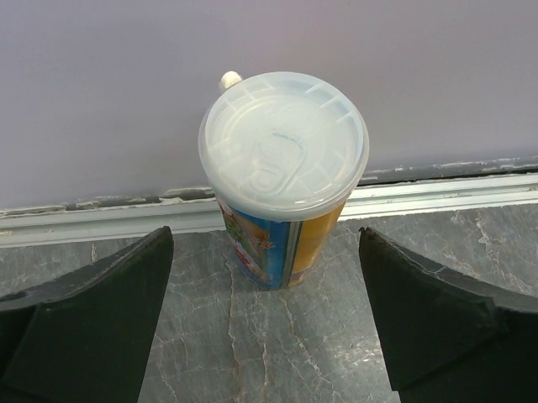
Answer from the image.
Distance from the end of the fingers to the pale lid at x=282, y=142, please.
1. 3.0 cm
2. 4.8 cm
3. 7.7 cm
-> 2. 4.8 cm
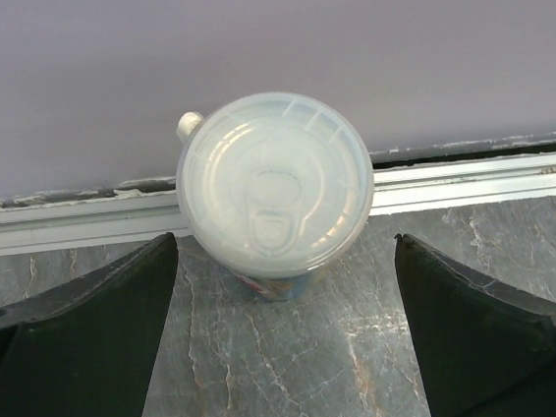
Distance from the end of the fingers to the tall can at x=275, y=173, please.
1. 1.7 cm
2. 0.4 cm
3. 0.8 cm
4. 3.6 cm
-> 4. 3.6 cm
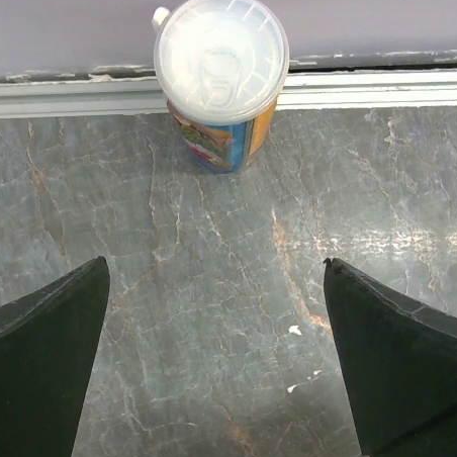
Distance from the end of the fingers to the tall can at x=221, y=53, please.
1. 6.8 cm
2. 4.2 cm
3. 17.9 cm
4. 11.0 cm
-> 4. 11.0 cm
